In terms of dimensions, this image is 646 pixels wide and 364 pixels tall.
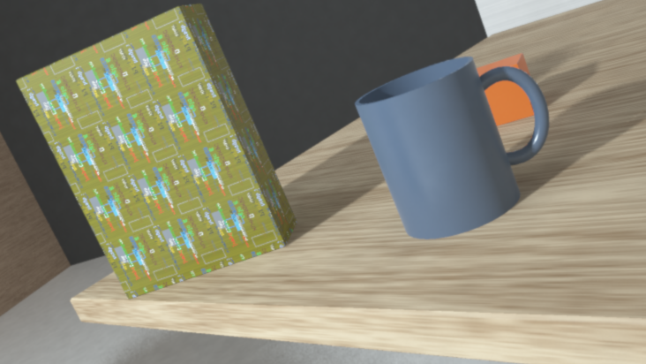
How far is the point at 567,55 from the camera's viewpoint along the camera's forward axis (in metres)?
0.865

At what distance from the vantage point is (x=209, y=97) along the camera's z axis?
0.542 metres

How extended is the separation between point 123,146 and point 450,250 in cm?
29.9

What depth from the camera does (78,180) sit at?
58.0cm

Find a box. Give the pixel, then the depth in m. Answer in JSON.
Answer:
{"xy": [161, 152], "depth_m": 0.562}

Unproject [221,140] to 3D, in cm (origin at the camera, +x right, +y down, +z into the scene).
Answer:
(-8.6, -3.5, 55.1)

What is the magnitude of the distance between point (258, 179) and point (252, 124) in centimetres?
6.4

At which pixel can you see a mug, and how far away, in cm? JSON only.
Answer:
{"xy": [447, 146], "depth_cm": 43.1}

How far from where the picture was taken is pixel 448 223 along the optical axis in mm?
447

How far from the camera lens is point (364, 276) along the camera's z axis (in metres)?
0.443

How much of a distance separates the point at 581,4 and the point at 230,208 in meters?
0.936

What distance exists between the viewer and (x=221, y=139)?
55.1cm

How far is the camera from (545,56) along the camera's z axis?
91.1 cm

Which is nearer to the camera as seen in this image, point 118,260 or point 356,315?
point 356,315

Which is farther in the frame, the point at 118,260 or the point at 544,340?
the point at 118,260

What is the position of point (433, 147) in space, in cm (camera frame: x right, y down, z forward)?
(7.2, -2.3, 43.2)

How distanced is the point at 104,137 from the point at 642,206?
0.418 metres

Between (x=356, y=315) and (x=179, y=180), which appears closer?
(x=356, y=315)

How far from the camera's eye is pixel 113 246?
0.595 metres
